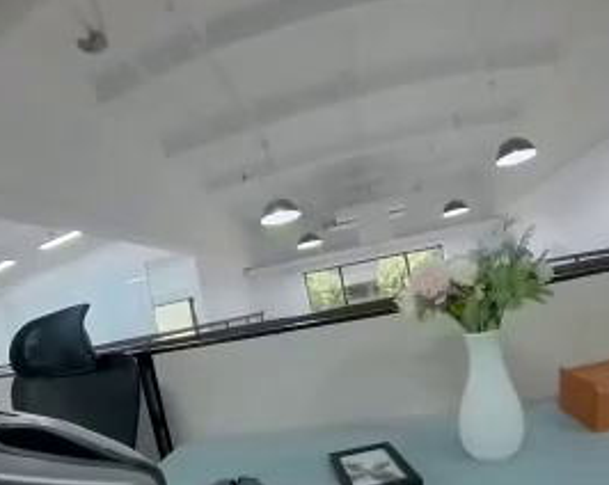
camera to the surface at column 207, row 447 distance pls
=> roughly 66.3 centimetres
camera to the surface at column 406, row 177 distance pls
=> roughly 572.8 centimetres
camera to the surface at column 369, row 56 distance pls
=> roughly 374.0 centimetres
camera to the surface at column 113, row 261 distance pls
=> roughly 509.7 centimetres
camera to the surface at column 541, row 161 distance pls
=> roughly 480.9 centimetres
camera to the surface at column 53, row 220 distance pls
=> roughly 267.5 centimetres
